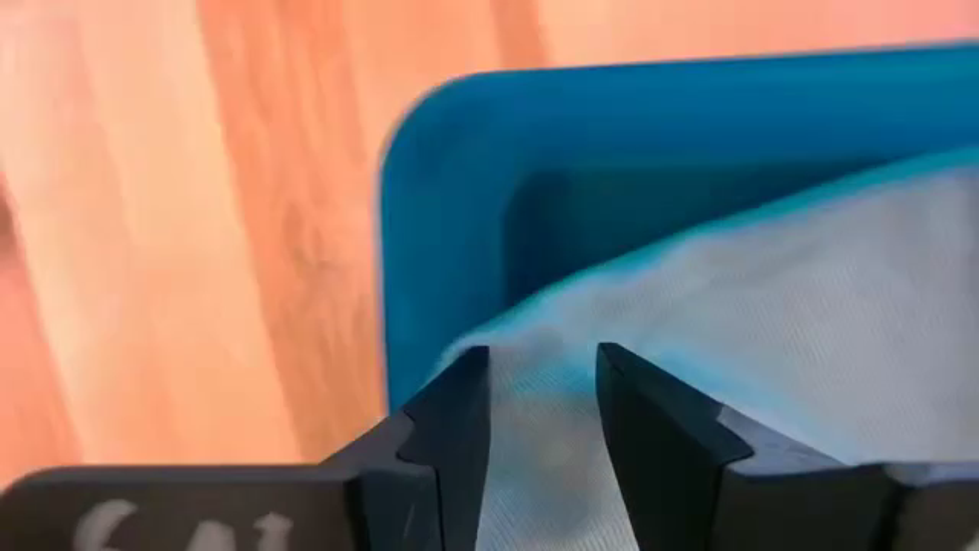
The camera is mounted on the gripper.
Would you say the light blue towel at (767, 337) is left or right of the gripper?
right

